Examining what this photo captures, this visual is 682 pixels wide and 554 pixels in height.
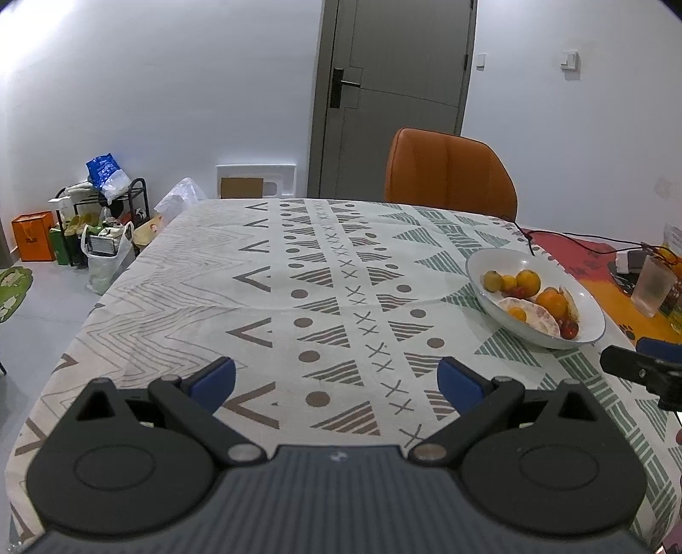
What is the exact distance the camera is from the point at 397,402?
0.764 feet

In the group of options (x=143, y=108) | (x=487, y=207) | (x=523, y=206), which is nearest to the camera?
(x=487, y=207)

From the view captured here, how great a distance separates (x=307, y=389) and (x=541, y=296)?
29.9cm

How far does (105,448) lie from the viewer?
4.9cm

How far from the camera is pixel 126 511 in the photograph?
1.37 inches

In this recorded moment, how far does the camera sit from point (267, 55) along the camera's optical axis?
131.2 centimetres

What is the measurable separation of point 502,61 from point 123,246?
7.069 ft

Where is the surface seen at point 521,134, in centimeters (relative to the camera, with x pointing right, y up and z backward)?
(83.0, 67.9, -114.0)

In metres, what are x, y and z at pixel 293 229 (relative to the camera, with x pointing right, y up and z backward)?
(-0.068, 0.084, -0.482)

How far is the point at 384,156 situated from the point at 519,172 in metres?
0.782

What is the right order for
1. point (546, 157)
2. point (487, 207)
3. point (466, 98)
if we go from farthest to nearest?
point (466, 98) → point (546, 157) → point (487, 207)

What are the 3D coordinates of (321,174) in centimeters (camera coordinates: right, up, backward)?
(-9.4, 62.4, -172.2)

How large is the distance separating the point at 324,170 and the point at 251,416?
167.7 cm

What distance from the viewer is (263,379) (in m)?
0.237

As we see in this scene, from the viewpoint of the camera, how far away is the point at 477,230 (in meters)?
0.562

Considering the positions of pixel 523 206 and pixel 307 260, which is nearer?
pixel 307 260

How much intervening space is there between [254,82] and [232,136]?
1.071 feet

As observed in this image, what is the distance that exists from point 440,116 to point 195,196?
144.7 centimetres

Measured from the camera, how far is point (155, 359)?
9.29 inches

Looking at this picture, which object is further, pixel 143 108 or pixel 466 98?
pixel 466 98

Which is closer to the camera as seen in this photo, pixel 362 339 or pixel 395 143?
pixel 362 339

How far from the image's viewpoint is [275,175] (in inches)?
65.67

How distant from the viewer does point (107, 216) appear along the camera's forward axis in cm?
146.2
